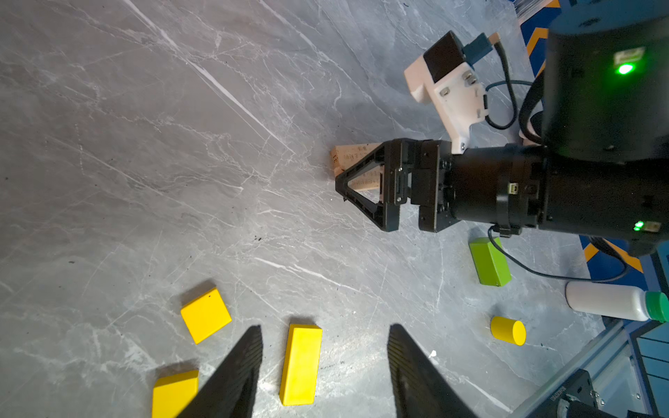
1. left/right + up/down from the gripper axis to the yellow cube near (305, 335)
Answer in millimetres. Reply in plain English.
Shift 18 millimeters to the left and 119 millimeters down.
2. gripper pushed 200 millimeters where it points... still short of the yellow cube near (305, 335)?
no
